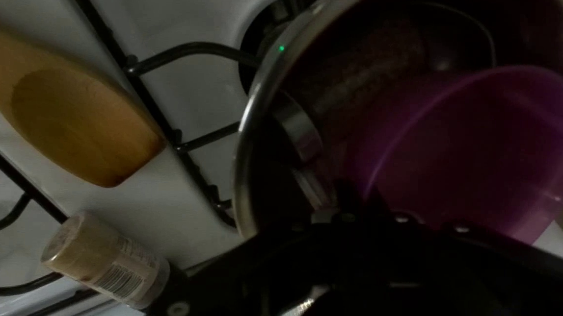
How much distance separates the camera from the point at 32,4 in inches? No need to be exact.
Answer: approx. 8 inches
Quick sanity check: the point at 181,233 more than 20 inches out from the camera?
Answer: no
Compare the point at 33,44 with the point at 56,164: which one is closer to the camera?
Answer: the point at 33,44
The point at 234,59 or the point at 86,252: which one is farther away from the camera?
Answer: the point at 86,252
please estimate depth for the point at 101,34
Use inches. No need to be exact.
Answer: approx. 9 inches
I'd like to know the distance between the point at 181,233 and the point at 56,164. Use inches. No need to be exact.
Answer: approx. 4 inches
